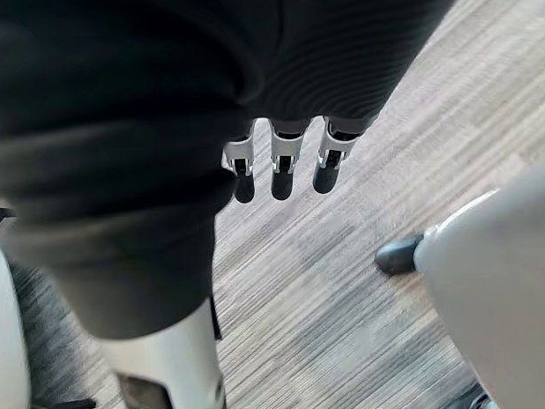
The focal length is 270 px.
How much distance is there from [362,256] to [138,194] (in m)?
0.536

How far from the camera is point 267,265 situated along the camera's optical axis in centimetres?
58.0

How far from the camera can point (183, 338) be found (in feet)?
0.200

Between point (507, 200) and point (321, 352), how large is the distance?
0.453 metres

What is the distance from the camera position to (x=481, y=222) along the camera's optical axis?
18.4 cm

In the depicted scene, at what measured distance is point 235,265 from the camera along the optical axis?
0.601 metres

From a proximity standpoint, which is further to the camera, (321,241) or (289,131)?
(321,241)

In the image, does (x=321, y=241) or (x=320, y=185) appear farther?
(x=321, y=241)

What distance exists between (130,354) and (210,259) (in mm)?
27

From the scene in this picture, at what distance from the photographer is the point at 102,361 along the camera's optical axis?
61.4 centimetres

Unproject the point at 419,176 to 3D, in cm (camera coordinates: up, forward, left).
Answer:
(5.4, 53.6, -28.8)

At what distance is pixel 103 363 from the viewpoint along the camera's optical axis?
0.612m

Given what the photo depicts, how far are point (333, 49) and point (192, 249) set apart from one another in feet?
0.184

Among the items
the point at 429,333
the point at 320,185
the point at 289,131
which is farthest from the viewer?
the point at 429,333

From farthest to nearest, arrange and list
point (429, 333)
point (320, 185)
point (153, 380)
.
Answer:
point (429, 333) → point (320, 185) → point (153, 380)

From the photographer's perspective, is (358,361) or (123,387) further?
(358,361)

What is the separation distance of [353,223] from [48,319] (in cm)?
82.0

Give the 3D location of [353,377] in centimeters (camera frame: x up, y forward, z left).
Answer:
(-32.5, 49.5, -15.1)

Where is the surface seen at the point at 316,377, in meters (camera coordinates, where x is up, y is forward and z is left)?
(-0.336, 0.509, -0.084)

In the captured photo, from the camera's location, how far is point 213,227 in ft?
0.223

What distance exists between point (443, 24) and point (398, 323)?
2.054ft

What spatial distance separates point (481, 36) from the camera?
1.847 feet

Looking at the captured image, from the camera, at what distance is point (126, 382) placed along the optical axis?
0.058 meters
